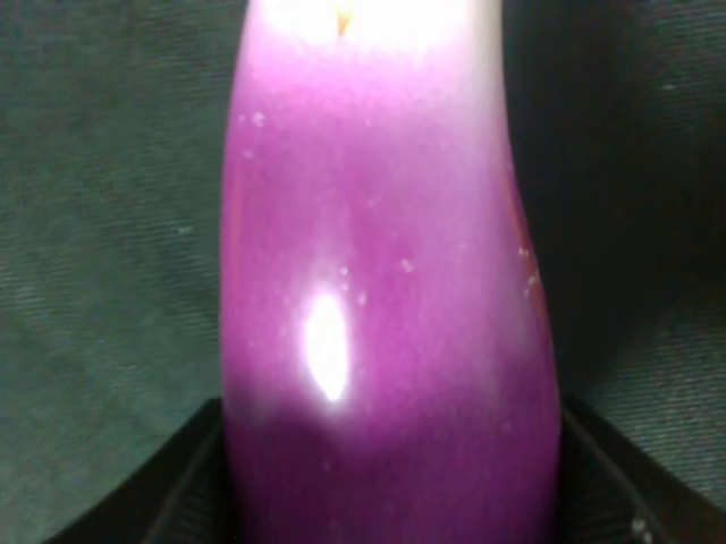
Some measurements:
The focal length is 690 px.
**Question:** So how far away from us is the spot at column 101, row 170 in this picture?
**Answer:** Somewhere near 17.0 centimeters.

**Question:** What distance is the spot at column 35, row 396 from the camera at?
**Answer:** I'd say 17.8 centimeters.

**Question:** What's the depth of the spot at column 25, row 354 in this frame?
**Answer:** The depth is 17.7 centimeters.

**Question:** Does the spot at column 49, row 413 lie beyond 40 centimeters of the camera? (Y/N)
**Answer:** N

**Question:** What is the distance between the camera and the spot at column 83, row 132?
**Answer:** That's 16.9 centimeters.

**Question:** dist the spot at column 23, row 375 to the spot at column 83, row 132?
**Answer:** It's about 6.4 centimeters.

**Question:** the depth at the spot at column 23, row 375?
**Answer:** Its depth is about 17.8 centimeters.

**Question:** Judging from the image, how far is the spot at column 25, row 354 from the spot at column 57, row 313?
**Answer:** Somewhere around 1.4 centimeters.

